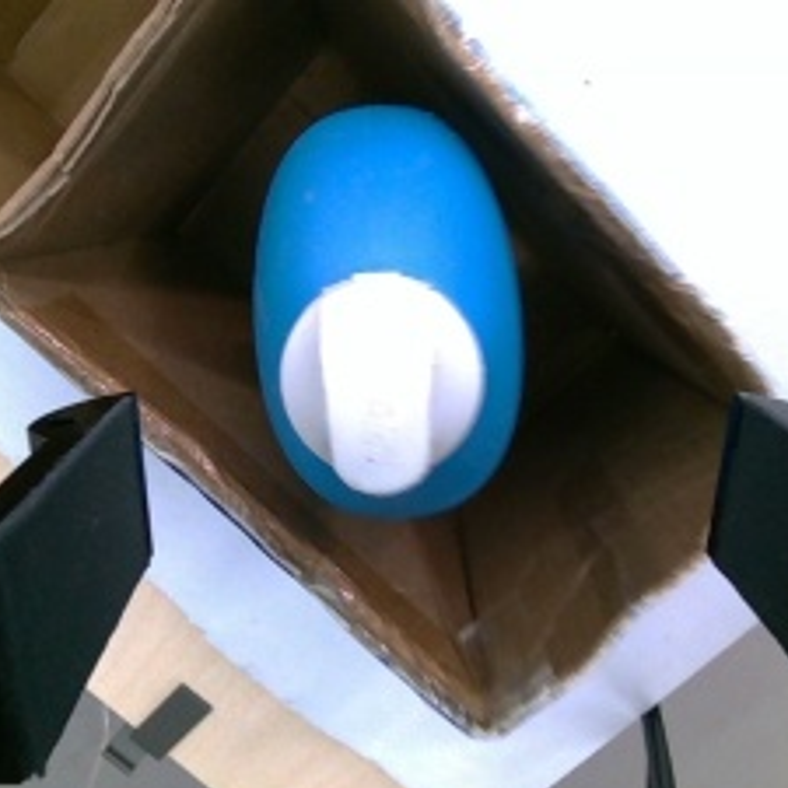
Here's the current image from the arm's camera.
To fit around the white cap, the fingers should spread 3.4 cm.
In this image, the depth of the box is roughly 21.0 cm.
